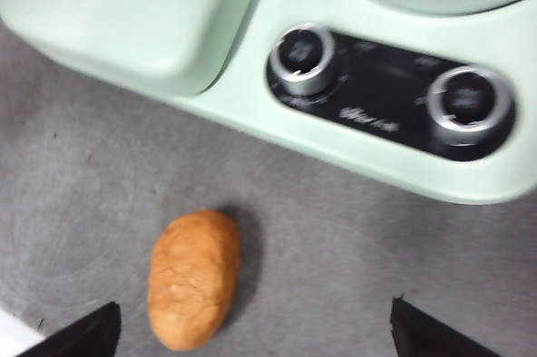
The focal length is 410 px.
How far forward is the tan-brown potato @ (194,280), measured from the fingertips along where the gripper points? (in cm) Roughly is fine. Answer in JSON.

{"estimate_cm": 12}

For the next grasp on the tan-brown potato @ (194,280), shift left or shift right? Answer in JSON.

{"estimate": "left"}

